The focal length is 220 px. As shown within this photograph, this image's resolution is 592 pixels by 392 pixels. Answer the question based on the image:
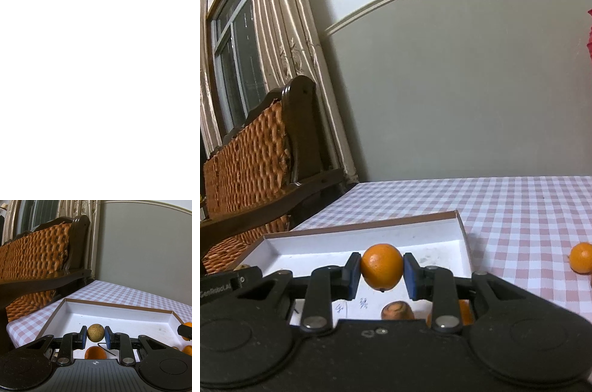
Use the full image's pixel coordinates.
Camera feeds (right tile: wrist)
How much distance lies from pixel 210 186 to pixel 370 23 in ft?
5.259

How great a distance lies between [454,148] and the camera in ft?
1.842

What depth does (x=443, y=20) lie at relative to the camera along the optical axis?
16.85 inches

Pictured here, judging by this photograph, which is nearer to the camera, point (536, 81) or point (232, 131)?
point (536, 81)

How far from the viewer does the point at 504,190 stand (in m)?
0.414

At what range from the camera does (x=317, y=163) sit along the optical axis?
0.670 metres

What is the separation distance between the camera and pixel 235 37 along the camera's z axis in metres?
1.025

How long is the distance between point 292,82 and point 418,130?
0.409 m

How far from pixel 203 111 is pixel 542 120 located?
87.01 inches

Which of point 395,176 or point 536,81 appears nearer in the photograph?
point 536,81

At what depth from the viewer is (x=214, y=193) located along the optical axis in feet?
3.982

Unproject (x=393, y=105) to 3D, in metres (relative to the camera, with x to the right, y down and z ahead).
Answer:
(-0.006, -0.257, 0.604)

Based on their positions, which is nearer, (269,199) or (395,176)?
(269,199)

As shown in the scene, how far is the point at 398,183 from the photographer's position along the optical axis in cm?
62.0

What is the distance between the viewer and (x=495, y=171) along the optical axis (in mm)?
525

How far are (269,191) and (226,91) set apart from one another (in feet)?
5.239

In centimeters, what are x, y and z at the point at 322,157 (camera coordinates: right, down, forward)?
(-24.0, -12.6, 70.1)
